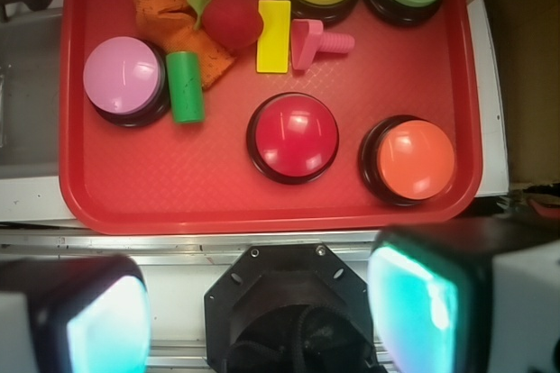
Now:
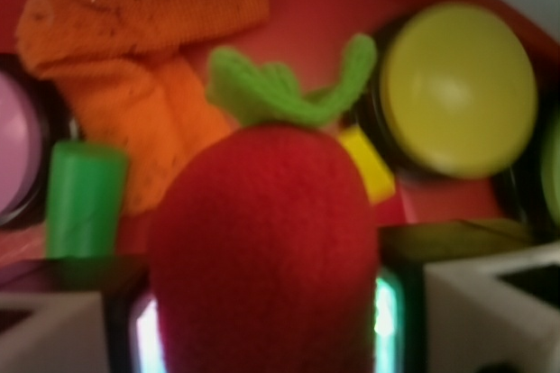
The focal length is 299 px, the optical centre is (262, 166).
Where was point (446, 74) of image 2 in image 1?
out of view
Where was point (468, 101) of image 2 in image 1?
out of view
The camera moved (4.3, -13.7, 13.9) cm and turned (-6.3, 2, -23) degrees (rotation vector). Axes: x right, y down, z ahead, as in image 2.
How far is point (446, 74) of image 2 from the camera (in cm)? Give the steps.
Same point in image 1: out of view, so can't triangulate
Estimated depth ≈ 10.5 cm
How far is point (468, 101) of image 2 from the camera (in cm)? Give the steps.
Same point in image 1: out of view, so can't triangulate
Estimated depth ≈ 10.6 cm
